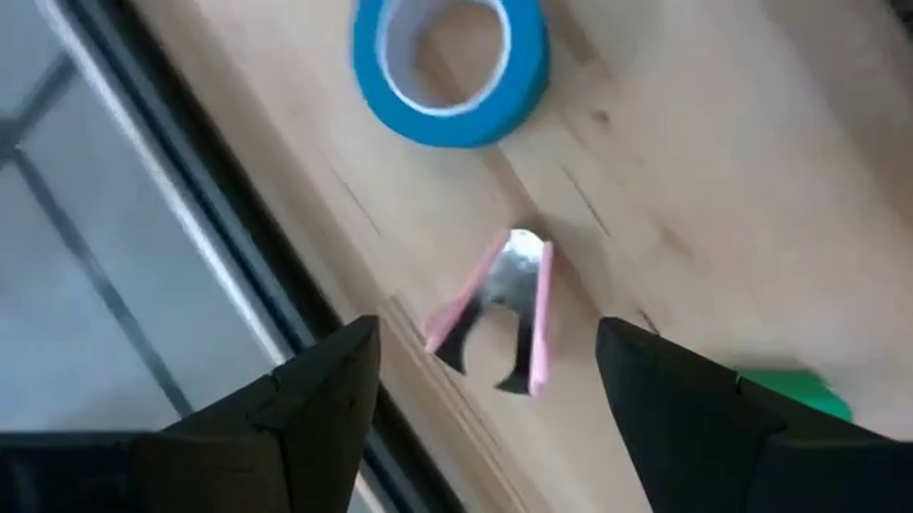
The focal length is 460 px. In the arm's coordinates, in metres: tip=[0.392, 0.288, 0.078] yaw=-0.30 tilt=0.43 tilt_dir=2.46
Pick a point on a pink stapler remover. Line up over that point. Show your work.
Pink stapler remover: pixel (508, 282)
Spot straight below the gripper: (546, 294)
Error right in the image ≈ -0.012 m
Error up in the image ≈ 0.002 m
Image right, in the arm's axes = (cos(yaw), sin(yaw)) = (cos(-0.30), sin(-0.30)) = (0.955, -0.296)
Image up, in the arm's axes = (-sin(yaw), cos(yaw)) = (0.296, 0.955)
Move = error right × image right + error up × image up = -0.012 × (0.955, -0.296) + 0.002 × (0.296, 0.955) = (-0.011, 0.005) m
Goal = tip + move = (0.392, 0.288) + (-0.011, 0.005) = (0.381, 0.293) m
Length of the move = √((-0.011)² + 0.005²) = 0.012 m
Already lined up (within 0.02 m)? 0.012 < 0.02, so yes
